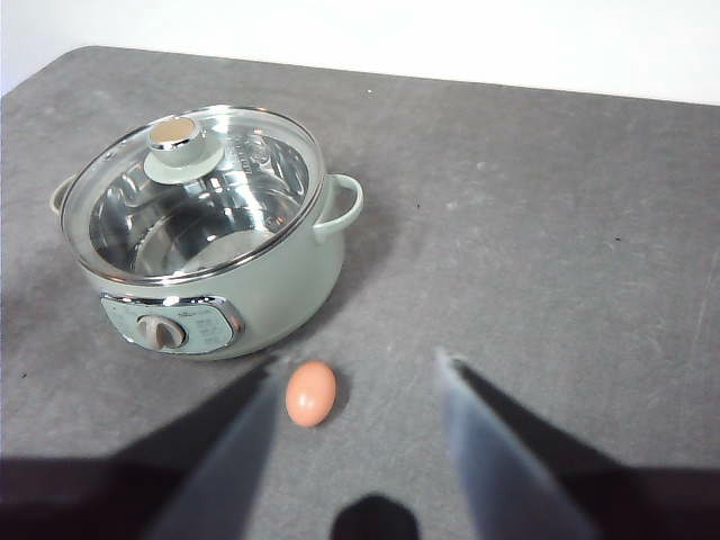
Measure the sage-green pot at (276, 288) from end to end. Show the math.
Real span ~ 21.6 cm
Edge pixels: (98, 293), (325, 171)
Span in the image = sqrt((325 - 98)**2 + (293 - 171)**2) = 258 px
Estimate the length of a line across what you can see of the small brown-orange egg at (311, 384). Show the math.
Real span ~ 5.5 cm
Edge pixels: (311, 361), (311, 426)
Span in the image = 426 - 361 = 65 px
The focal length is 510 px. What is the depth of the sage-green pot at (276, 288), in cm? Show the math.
Distance from the camera = focal length * real span / span in the image = 510 * 21.6 / 258 = 42.7 cm
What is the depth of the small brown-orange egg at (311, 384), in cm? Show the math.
Distance from the camera = focal length * real span / span in the image = 510 * 5.5 / 65 = 43.2 cm
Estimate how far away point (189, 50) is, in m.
0.91
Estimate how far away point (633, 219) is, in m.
0.56
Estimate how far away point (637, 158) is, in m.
0.62
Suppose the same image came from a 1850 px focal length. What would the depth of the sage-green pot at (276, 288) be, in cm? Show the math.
Distance from the camera = focal length * real span / span in the image = 1850 * 21.6 / 258 = 154.9 cm
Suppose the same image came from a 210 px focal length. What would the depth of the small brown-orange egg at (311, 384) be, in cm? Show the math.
Distance from the camera = focal length * real span / span in the image = 210 * 5.5 / 65 = 17.8 cm
